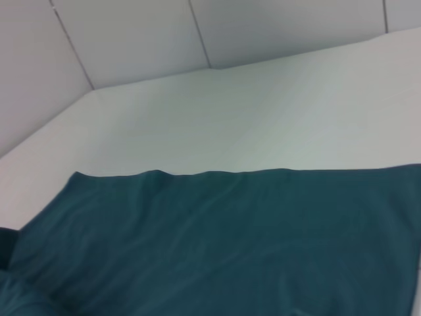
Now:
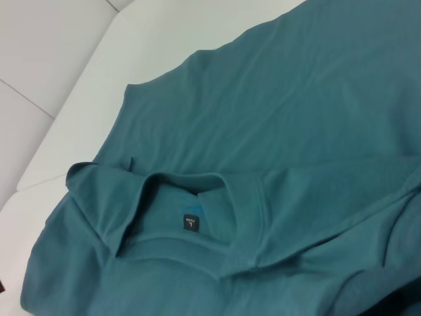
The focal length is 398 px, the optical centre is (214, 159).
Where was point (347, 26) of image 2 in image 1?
[299, 213]
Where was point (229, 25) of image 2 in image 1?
[194, 157]
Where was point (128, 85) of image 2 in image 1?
[76, 172]
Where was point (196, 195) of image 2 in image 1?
out of view
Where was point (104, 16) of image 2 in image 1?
[78, 88]
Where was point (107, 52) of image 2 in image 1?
[67, 124]
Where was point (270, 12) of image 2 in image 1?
[234, 163]
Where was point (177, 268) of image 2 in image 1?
out of view
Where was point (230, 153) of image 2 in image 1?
[155, 300]
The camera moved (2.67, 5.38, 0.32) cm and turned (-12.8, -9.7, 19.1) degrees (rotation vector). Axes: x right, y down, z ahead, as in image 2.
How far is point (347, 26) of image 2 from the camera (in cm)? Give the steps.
Match in image 1: (299, 213)
Lens distortion: small
With the camera's turn undone = (299, 213) rotated by (12.8, 9.7, -19.1) degrees = (371, 81)
Shift in y = 81 − 26 = 55 px
Pixels from centre = 81 − 159 = -78 px
Depth = (focal length × move down − pixels from centre × move ahead) ÷ shift = (398 × 5.38 − (-78) × 0.32) ÷ 55 = (2141.24 − (-24.96)) ÷ 55 = 2166.2 ÷ 55 = 39.4 cm
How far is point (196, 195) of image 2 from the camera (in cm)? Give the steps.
Match in image 1: out of view, so can't triangulate
Depth by eye ≈ 40.7 cm
